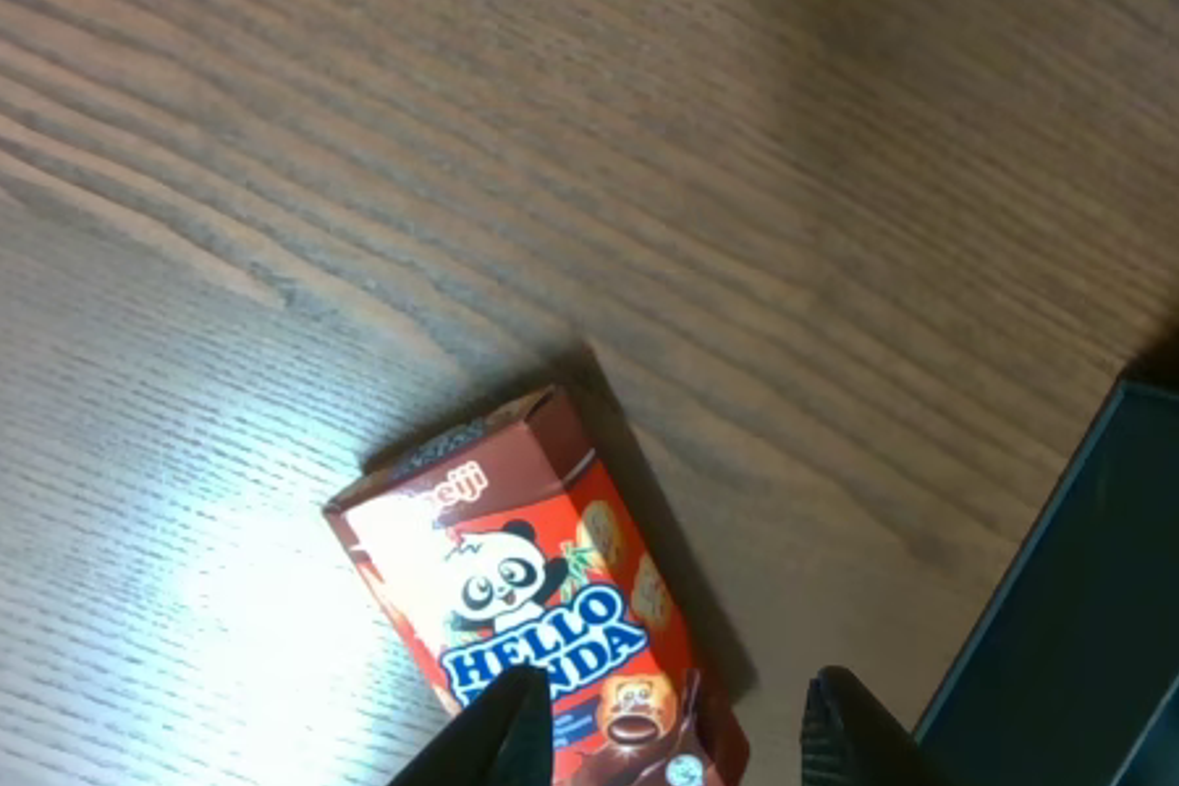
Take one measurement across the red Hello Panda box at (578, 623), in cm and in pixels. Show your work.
Real size ≈ 7.4 cm
Edge pixels: (438, 697), (661, 581)
Size in pixels = √((661 - 438)² + (697 - 581)²) = 251 px
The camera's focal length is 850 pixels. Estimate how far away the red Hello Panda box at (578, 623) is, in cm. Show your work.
Depth = focal length × real size / size in pixels = 850 × 7.4 / 251 = 25.1 cm
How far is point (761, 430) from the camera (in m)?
0.285
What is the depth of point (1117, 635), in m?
0.255
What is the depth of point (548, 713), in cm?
9.8
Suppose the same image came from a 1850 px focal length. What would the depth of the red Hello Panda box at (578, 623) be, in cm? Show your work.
Depth = focal length × real size / size in pixels = 1850 × 7.4 / 251 = 54.5 cm
